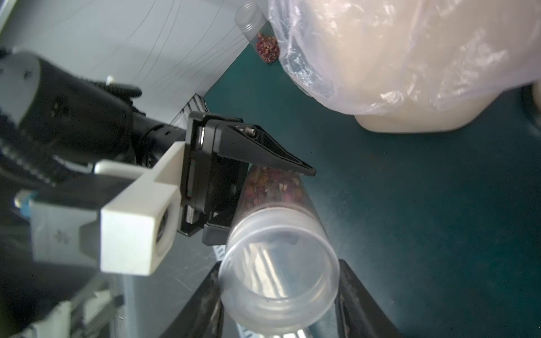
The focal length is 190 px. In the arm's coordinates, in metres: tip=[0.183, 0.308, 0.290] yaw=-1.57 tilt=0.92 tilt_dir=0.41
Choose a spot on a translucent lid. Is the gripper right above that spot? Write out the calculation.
Translucent lid: at (279, 273)
Going straight down, the gripper lands at: (278, 272)
Error right in the picture ≈ 0.003 m
Error up in the picture ≈ 0.001 m
Picture right, in the arm's axes = (cos(yaw), sin(yaw)) = (cos(-1.57), sin(-1.57)) = (0.001, -1.000)
Picture up, in the arm's axes = (-sin(yaw), cos(yaw)) = (1.000, 0.001)
Move = error right × picture right + error up × picture up = 0.003 × (0.001, -1.000) + 0.001 × (1.000, 0.001) = (0.001, -0.003) m
New position = tip + move = (0.183, 0.308) + (0.001, -0.003) = (0.184, 0.305) m
Distance to move = √(0.001² + (-0.003)²) = 0.003 m
Lined up (within 0.02 m)? 0.003 < 0.02, so yes
